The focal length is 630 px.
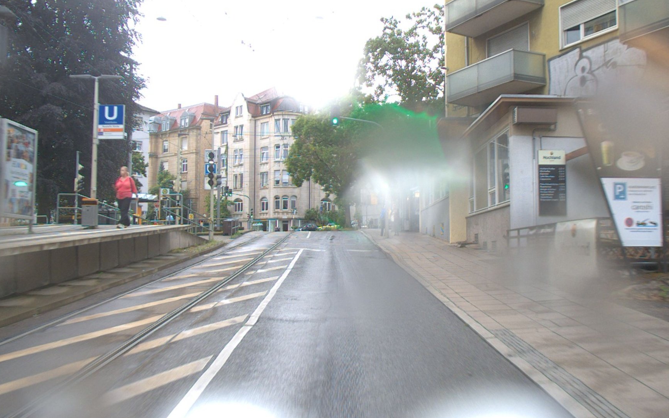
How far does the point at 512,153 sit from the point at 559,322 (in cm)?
1115

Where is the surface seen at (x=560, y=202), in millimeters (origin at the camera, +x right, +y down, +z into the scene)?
(6574, -195, 18007)

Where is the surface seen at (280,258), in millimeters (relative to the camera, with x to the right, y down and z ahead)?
(-1571, 1373, 18318)

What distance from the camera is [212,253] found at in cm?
2080

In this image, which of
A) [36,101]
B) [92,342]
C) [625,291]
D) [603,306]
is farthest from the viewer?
[36,101]

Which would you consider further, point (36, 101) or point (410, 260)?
point (36, 101)

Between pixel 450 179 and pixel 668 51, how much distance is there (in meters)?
9.64

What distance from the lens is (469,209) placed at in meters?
25.4

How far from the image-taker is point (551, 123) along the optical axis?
1817cm

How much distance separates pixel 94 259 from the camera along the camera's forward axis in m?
13.3

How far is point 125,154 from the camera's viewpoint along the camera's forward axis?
1613 inches

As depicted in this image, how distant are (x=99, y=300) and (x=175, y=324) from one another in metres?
2.72

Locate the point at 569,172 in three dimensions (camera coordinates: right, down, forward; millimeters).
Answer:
(6872, -1015, 18132)

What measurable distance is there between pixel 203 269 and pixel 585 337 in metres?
9.94

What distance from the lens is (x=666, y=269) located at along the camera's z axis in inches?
404

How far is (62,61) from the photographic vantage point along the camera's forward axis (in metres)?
38.8

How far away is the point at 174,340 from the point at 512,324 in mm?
4123

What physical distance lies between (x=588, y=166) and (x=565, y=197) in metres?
1.07

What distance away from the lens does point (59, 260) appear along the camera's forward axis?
11.6 m

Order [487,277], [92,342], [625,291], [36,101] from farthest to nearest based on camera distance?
[36,101]
[487,277]
[625,291]
[92,342]

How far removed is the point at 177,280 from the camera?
41.1 feet

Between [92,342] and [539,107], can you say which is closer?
[92,342]

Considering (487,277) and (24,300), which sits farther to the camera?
(487,277)
